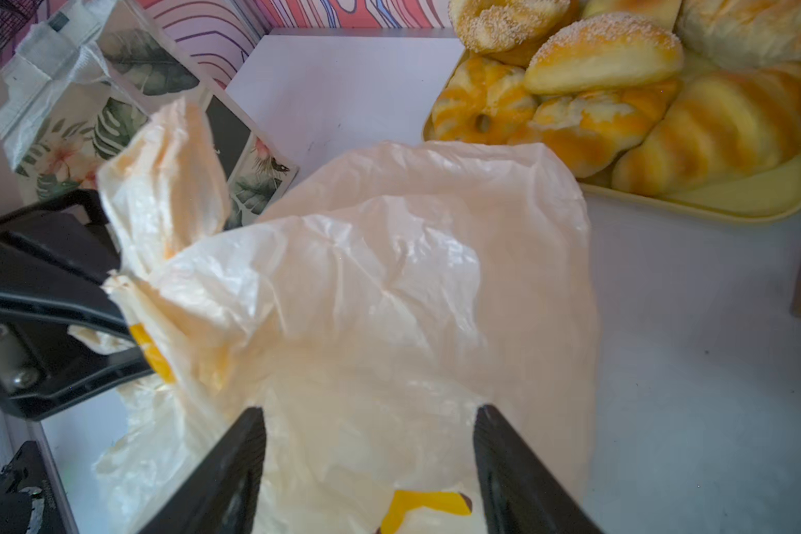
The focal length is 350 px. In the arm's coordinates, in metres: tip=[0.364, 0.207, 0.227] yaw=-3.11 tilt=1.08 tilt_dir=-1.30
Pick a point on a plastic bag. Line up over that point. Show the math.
Plastic bag: pixel (397, 303)
Going straight down, the gripper lands at: (479, 444)
Error right in the image ≈ 0.007 m (measured in the arm's xy plane; from this camera angle, the point appears left of the landing spot)
Error up in the image ≈ 0.035 m
Image right, in the arm's axes = (cos(yaw), sin(yaw)) = (cos(-3.11), sin(-3.11)) = (-1.000, -0.032)
Image up, in the arm's axes = (-sin(yaw), cos(yaw)) = (0.032, -1.000)
Move = error right × image right + error up × image up = 0.007 × (-1.000, -0.032) + 0.035 × (0.032, -1.000) = (-0.006, -0.035) m
Target = tip + move = (0.364, 0.207) + (-0.006, -0.035) = (0.358, 0.172) m
Length of the move = √((-0.006)² + (-0.035)²) = 0.036 m
Lined up to begin with (within 0.02 m)? 0.036 ≥ 0.02, so no
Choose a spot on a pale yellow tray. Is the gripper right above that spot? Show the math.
Pale yellow tray: pixel (762, 197)
Going straight down, the gripper lands at: (479, 444)
Error right in the image ≈ 0.224 m
Error up in the image ≈ 0.138 m
Image right, in the arm's axes = (cos(yaw), sin(yaw)) = (cos(-3.11), sin(-3.11)) = (-1.000, -0.032)
Image up, in the arm's axes = (-sin(yaw), cos(yaw)) = (0.032, -1.000)
Move = error right × image right + error up × image up = 0.224 × (-1.000, -0.032) + 0.138 × (0.032, -1.000) = (-0.220, -0.145) m
Target = tip + move = (0.364, 0.207) + (-0.220, -0.145) = (0.144, 0.062) m
Length of the move = √((-0.220)² + (-0.145)²) = 0.263 m
Lined up (within 0.02 m)? 0.263 ≥ 0.02, so no
